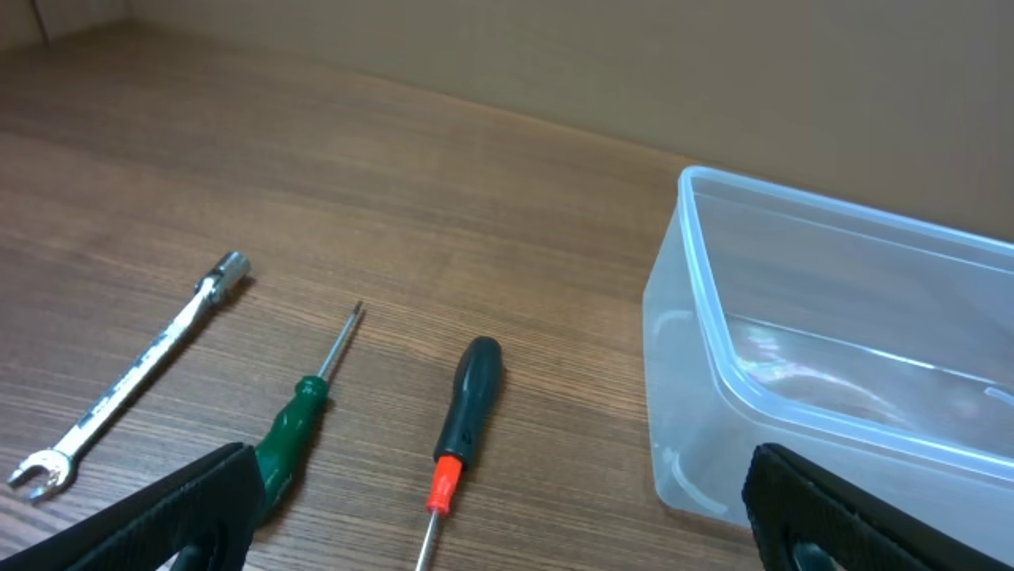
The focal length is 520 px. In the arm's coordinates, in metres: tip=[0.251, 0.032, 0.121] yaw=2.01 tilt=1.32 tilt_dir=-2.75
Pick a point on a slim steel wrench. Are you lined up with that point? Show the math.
Slim steel wrench: at (54, 460)
Going straight down, the gripper lands: below the picture
Gap right in the picture ≈ -0.160 m
Gap up in the picture ≈ 0.059 m
Picture right, in the arm's axes = (cos(yaw), sin(yaw)) = (cos(2.01), sin(2.01)) = (-0.425, 0.905)
Picture up, in the arm's axes = (-sin(yaw), cos(yaw)) = (-0.905, -0.425)
Move = gap right · picture right + gap up · picture up = -0.160 · (-0.425, 0.905) + 0.059 · (-0.905, -0.425) = (0.015, -0.170) m
New position = tip + move = (0.251, 0.032) + (0.015, -0.170) = (0.266, -0.138) m
Length of the move = √(0.015² + (-0.170)²) = 0.171 m
Lined up (within 0.02 m)? 0.171 ≥ 0.02, so no
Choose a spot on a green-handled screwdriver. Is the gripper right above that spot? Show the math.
Green-handled screwdriver: at (282, 446)
Going straight down, the gripper lands: below the picture
Gap right in the picture ≈ -0.075 m
Gap up in the picture ≈ 0.072 m
Picture right, in the arm's axes = (cos(yaw), sin(yaw)) = (cos(2.01), sin(2.01)) = (-0.425, 0.905)
Picture up, in the arm's axes = (-sin(yaw), cos(yaw)) = (-0.905, -0.425)
Move = gap right · picture right + gap up · picture up = -0.075 · (-0.425, 0.905) + 0.072 · (-0.905, -0.425) = (-0.033, -0.098) m
New position = tip + move = (0.251, 0.032) + (-0.033, -0.098) = (0.218, -0.066) m
Length of the move = √((-0.033)² + (-0.098)²) = 0.103 m
Lined up (within 0.02 m)? 0.103 ≥ 0.02, so no
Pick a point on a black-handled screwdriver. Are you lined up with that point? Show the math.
Black-handled screwdriver: at (480, 367)
Going straight down, the gripper lands: below the picture
Gap right in the picture ≈ 0.009 m
Gap up in the picture ≈ 0.126 m
Picture right, in the arm's axes = (cos(yaw), sin(yaw)) = (cos(2.01), sin(2.01)) = (-0.425, 0.905)
Picture up, in the arm's axes = (-sin(yaw), cos(yaw)) = (-0.905, -0.425)
Move = gap right · picture right + gap up · picture up = 0.009 · (-0.425, 0.905) + 0.126 · (-0.905, -0.425) = (-0.118, -0.045) m
New position = tip + move = (0.251, 0.032) + (-0.118, -0.045) = (0.133, -0.013) m
Length of the move = √((-0.118)² + (-0.045)²) = 0.126 m
Lined up (within 0.02 m)? 0.126 ≥ 0.02, so no
